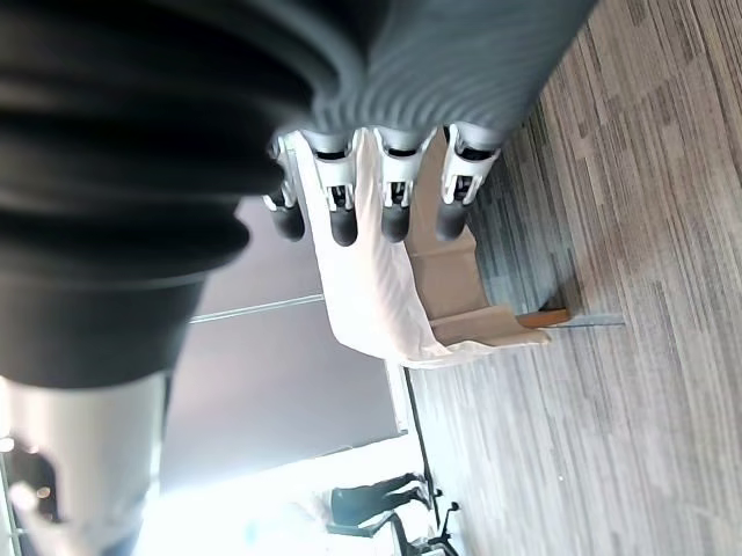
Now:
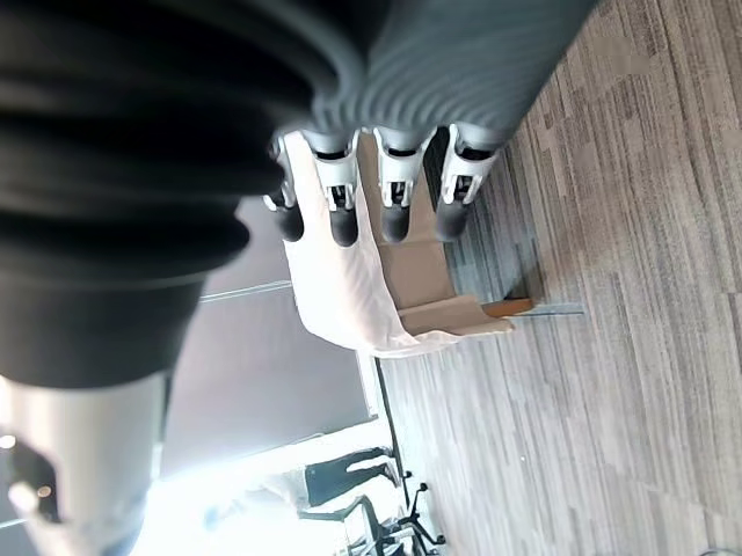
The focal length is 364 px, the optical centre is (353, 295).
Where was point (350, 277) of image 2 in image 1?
[382, 288]
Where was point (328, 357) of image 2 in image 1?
[357, 369]
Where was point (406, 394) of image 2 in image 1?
[436, 409]
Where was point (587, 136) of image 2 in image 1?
[623, 143]
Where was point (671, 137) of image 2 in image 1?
[713, 141]
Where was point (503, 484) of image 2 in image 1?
[540, 505]
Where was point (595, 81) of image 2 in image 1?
[630, 89]
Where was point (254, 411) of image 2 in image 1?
[284, 422]
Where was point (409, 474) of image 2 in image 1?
[440, 492]
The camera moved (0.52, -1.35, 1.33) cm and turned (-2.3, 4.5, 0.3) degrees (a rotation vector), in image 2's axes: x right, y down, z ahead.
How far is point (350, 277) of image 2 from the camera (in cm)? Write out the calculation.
Same point in image 1: (382, 288)
Lens distortion: small
Corrected for the turn = (382, 288) rotated by (2.3, -4.5, -0.3) degrees = (353, 273)
Shift in y = 273 - 277 = -4 px, too small to triangulate
Depth by eye ≈ 85.8 cm
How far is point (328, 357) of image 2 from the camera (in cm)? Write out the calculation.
Same point in image 1: (357, 369)
Lens distortion: small
Corrected for the turn = (357, 369) rotated by (2.3, -4.5, -0.3) degrees = (329, 354)
Shift in y = 354 - 357 = -3 px, too small to triangulate
Depth by eye ≈ 226.4 cm
